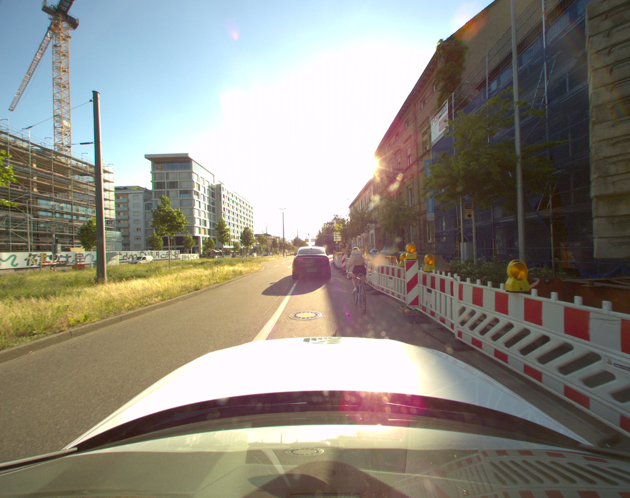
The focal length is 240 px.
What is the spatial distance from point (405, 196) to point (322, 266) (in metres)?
16.9

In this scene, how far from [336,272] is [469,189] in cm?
958

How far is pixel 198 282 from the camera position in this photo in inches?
387

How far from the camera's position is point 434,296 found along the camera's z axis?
4.60 meters

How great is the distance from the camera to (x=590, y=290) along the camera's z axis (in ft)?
12.1

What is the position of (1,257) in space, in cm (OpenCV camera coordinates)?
(-3943, 127, 2925)

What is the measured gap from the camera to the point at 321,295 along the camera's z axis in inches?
309

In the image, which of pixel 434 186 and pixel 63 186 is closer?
pixel 434 186

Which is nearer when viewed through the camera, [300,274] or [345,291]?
[345,291]

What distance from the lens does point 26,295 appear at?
7571 mm

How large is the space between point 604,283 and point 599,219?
1.05 meters

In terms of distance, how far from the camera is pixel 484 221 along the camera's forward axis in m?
11.1

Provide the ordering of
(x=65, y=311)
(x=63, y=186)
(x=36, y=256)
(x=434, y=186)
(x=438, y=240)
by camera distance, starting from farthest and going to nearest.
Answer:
(x=63, y=186) > (x=36, y=256) > (x=438, y=240) > (x=434, y=186) > (x=65, y=311)

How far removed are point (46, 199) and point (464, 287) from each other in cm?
6101

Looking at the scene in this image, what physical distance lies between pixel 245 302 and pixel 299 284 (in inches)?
148

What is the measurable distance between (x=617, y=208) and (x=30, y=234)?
176 ft

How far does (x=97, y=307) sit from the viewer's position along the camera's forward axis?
6.08m

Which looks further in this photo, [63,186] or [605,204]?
[63,186]

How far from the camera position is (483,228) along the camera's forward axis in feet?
42.9

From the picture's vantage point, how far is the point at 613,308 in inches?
134

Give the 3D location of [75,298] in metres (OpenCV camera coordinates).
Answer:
(-7.25, 1.49, 7.01)

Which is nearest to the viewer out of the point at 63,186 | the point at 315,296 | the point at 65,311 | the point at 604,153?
the point at 604,153

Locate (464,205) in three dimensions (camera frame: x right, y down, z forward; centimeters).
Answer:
(637, -181, 1037)
